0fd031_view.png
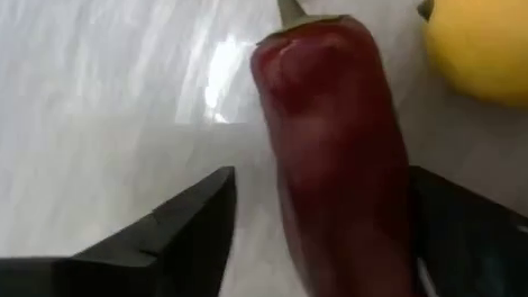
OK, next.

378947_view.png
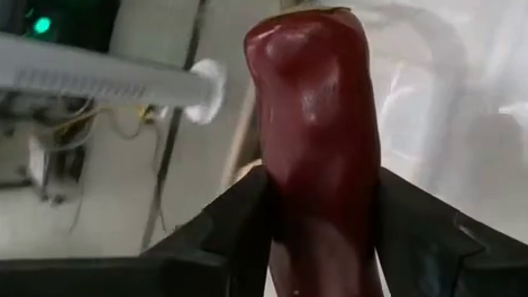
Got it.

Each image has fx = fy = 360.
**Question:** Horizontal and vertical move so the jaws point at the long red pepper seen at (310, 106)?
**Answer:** 4mm to the left and 29mm up in the gripper's own frame.

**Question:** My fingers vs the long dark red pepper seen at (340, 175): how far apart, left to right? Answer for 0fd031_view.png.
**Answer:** About 3mm to the right, I think.

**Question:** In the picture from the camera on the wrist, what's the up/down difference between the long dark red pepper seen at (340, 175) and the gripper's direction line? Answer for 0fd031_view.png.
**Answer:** That's 12mm up, gripper frame.

